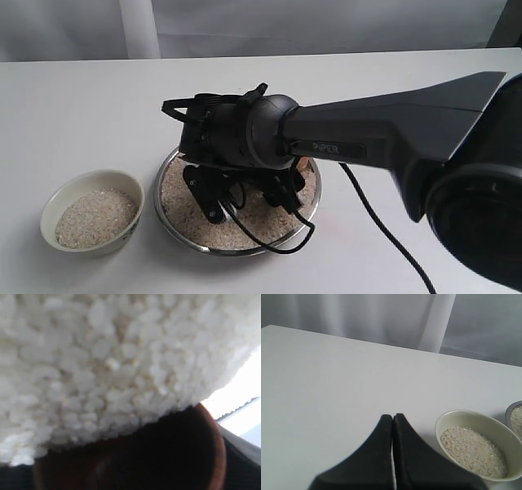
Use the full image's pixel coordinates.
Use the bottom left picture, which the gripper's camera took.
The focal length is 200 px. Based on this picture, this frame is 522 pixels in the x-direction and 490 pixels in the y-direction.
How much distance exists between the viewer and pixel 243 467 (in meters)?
0.074

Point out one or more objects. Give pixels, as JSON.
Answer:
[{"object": "wooden cup", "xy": [139, 458]}, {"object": "rice", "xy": [102, 367]}]

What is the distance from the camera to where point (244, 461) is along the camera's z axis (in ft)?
0.242

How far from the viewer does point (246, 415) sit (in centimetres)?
27.8

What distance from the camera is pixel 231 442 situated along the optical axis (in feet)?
0.266

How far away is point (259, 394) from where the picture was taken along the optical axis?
22.9 centimetres

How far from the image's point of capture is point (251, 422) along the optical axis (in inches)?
12.59

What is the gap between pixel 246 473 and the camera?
0.239 feet
